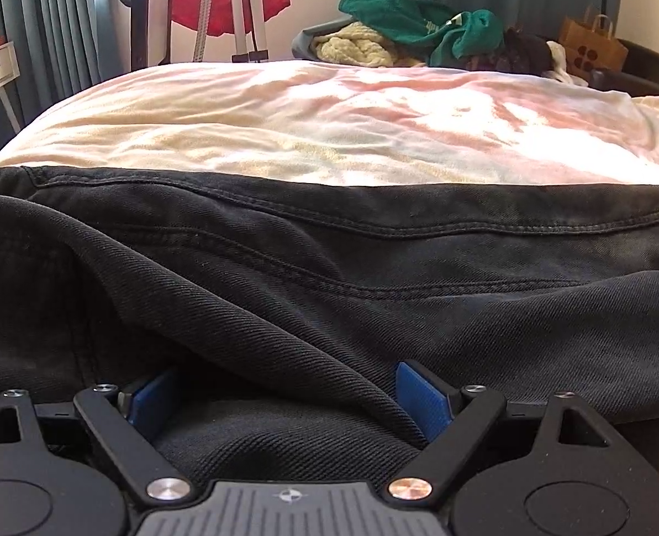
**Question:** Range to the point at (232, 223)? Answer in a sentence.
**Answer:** The point at (232, 223) sits about 20.5 cm away.

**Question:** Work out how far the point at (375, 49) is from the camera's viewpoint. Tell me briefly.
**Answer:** Maybe 126.0 cm.

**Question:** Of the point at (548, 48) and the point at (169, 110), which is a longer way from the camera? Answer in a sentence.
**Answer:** I'd go with the point at (548, 48).

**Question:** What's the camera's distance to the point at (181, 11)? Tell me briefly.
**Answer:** About 101.8 cm from the camera.

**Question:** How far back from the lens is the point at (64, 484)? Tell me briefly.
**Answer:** Somewhere near 5.1 cm.

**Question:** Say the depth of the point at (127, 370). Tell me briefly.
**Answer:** About 14.8 cm from the camera.

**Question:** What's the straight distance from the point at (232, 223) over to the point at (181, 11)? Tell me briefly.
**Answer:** Around 117.8 cm, point to point.

